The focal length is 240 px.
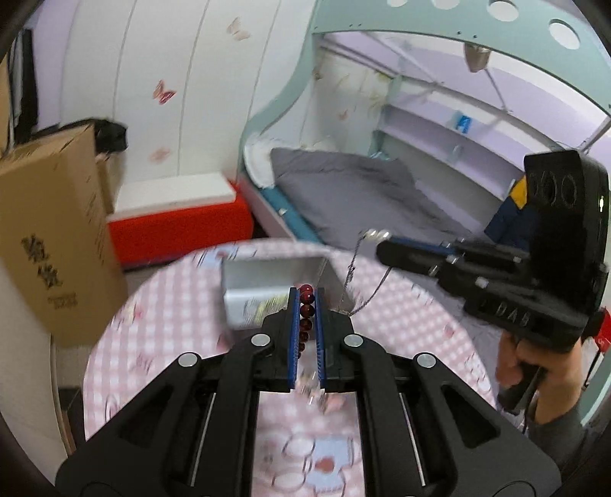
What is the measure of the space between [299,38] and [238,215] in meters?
1.096

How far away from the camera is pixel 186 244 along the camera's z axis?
108.1 centimetres

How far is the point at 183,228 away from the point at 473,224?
1718 mm

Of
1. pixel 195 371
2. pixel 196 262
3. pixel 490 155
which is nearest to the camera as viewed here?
pixel 195 371

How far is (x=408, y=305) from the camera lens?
364 mm

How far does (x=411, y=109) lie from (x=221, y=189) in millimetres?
1481

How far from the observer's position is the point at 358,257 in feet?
1.453

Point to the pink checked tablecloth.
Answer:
[160,306]

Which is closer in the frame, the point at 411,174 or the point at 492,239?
the point at 492,239

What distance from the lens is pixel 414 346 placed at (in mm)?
295

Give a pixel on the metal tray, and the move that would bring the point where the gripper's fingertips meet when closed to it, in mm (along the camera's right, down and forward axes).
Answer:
(267, 283), offset (-54, 30, 183)

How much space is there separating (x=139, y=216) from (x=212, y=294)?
885 mm

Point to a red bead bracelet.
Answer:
[306,306]

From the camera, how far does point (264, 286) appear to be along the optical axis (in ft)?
1.038

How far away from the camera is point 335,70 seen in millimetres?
1277

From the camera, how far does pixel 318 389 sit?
0.222 meters

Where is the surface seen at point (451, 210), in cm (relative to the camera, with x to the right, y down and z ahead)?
(101.1, -17.2, 143.3)

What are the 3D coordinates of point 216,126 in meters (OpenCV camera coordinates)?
(-0.505, -0.606, 1.150)

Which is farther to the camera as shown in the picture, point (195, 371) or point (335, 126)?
point (335, 126)

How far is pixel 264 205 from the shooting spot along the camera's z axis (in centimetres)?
114.0
